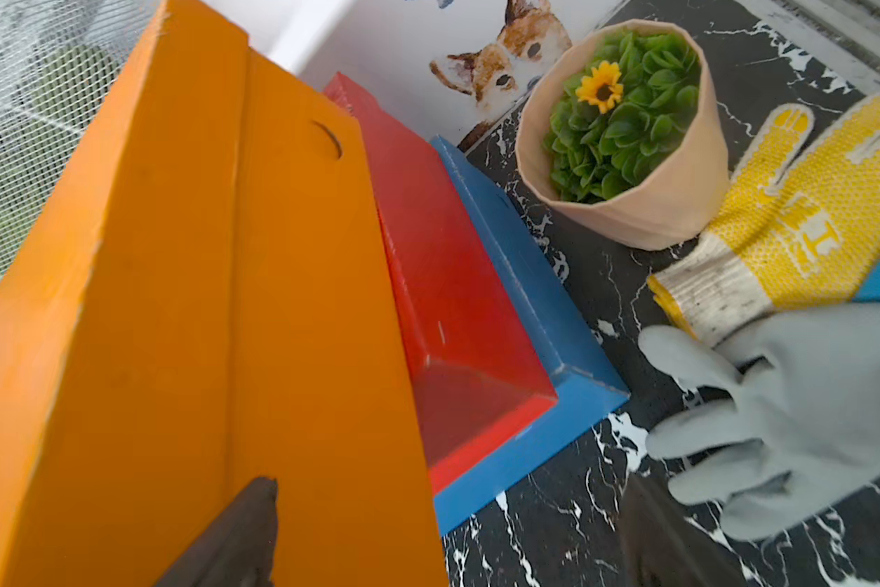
**Question:** Is the red box near (x=477, y=373) further left than the gripper is? (yes/no)
**Answer:** No.

**Question:** From the tips of the fingers, how far is it to the blue box near (x=584, y=378)? No need to be exact. Use a full sentence.
**Answer:** The distance from the fingertips to the blue box near (x=584, y=378) is 23 cm.

**Question:** Give the lateral move that would center the gripper on the orange box near (x=182, y=358). No need to be exact. Use a full sentence.
**Answer:** Lining my fingers up with the orange box near (x=182, y=358) takes a sideways move of 7 cm left.

**Question:** How far is the orange box near (x=182, y=358) beyond where the jaws currently end, along the gripper axis? No need to be exact. Use a full sentence.
**Answer:** The approach-axis offset between the TCP and the orange box near (x=182, y=358) is 3 cm.

